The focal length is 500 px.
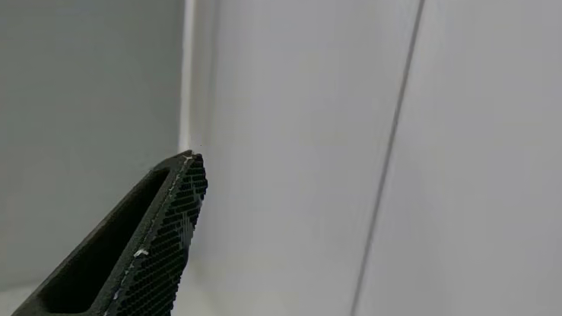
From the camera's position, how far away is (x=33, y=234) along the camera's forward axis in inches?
30.59

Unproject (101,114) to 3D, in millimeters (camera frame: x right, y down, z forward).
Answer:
(-250, -61, 748)

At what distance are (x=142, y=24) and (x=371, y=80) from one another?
442 millimetres

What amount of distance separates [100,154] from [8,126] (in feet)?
0.386

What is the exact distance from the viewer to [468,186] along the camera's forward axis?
0.303m

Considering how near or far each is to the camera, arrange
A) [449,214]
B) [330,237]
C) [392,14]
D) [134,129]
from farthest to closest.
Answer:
[134,129], [330,237], [392,14], [449,214]

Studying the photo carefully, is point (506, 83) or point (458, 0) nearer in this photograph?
point (506, 83)

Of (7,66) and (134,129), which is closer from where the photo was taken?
(7,66)

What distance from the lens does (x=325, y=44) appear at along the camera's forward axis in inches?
17.32

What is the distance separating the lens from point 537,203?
0.258 metres

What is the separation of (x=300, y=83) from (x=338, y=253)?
166mm

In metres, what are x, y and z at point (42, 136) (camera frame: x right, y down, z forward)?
(-0.319, -0.028, 0.726)

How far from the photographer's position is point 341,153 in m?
0.431

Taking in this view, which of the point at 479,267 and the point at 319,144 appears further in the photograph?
the point at 319,144

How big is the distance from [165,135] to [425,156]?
1.774ft

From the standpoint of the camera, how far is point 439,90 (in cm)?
31.9

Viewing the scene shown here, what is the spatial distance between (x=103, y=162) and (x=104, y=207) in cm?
7.6

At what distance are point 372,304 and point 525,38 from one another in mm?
251

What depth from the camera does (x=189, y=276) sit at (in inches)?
34.12

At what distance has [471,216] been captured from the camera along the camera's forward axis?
302mm

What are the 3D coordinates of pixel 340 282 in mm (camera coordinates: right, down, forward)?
(55, 115, 450)

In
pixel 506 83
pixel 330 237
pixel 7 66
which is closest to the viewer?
pixel 506 83

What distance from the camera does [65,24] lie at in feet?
2.241
